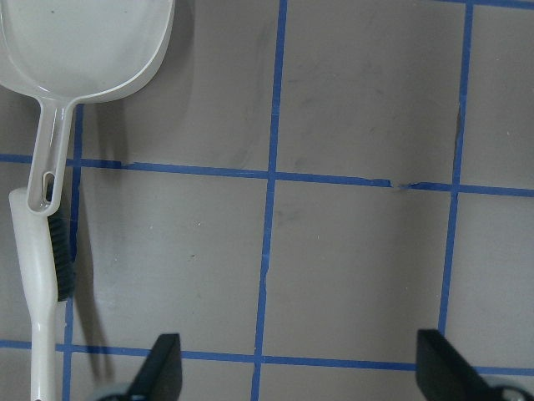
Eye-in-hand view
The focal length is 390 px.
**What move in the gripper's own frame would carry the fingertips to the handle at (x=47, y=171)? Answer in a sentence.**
The TCP reaches the handle at (x=47, y=171) after a tool-frame translation of 0.248 m left, 0.063 m up and 0.253 m forward.

